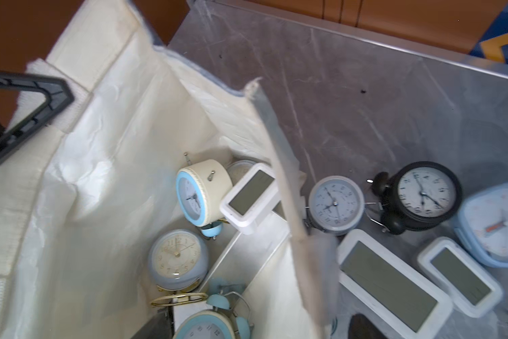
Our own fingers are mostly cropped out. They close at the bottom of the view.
The left/right gap between the gripper fingers and the alarm clock near 421,194 measures 22.4 centimetres right.
The approach-axis offset between the TCP and the alarm clock near 421,194 is 22.3 centimetres.
